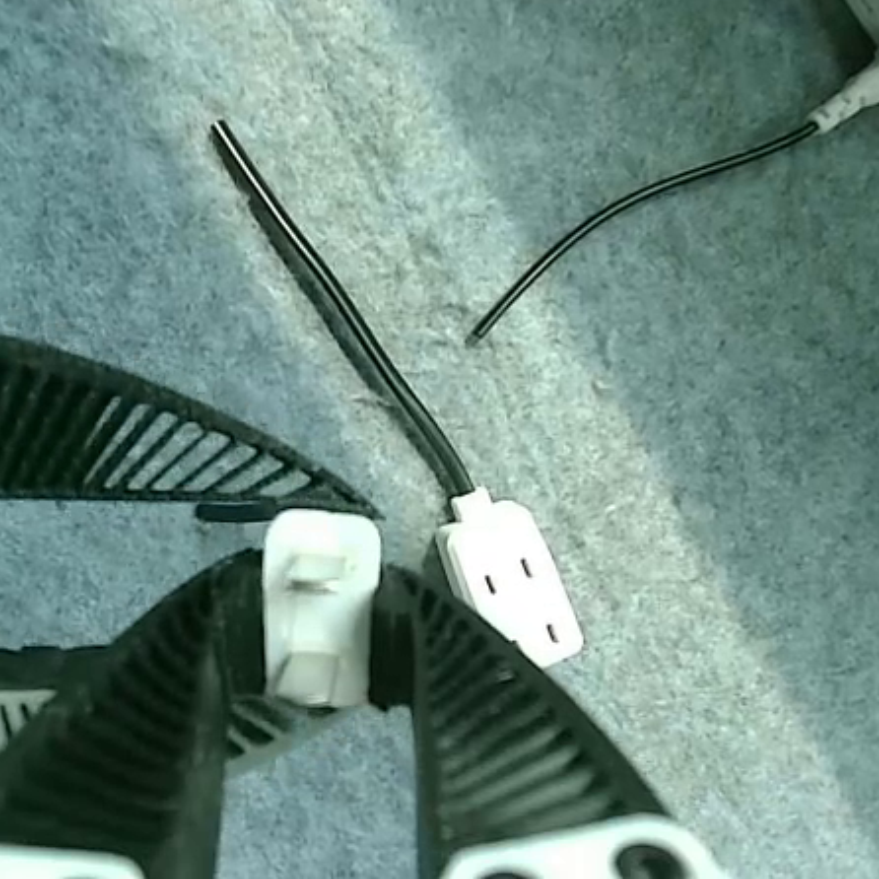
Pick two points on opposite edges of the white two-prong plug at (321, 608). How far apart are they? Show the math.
Physical size ≈ 1.3 cm
Edge pixels: (263, 608), (371, 608)
Apparent size = 371 - 263 = 108 px
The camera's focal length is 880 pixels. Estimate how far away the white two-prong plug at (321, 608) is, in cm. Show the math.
Distance = focal length * physical size / apparent size = 880 * 1.3 / 108 = 10.6 cm
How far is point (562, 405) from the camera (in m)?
0.277
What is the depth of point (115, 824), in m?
0.073
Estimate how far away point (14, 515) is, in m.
0.252
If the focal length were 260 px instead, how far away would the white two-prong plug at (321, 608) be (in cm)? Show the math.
Distance = focal length * physical size / apparent size = 260 * 1.3 / 108 = 3.1 cm
